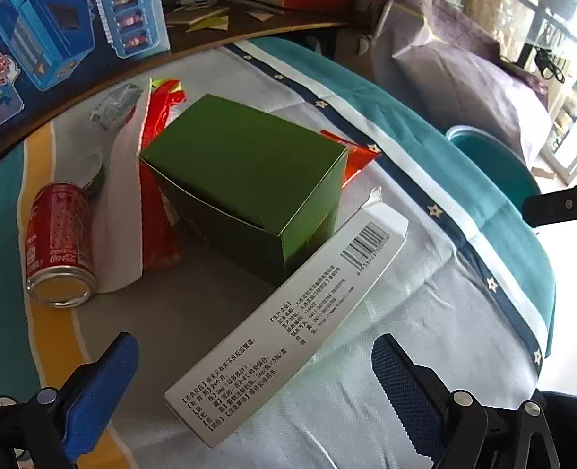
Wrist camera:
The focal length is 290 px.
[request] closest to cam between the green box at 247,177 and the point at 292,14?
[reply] The green box at 247,177
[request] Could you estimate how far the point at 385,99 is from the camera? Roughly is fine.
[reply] About 353mm
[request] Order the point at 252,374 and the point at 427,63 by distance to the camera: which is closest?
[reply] The point at 252,374
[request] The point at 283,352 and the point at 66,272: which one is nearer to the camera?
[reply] The point at 283,352
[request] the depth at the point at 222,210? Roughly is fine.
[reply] About 127mm
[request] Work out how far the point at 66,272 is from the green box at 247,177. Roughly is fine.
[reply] About 138mm
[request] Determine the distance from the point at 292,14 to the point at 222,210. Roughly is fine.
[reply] About 592mm
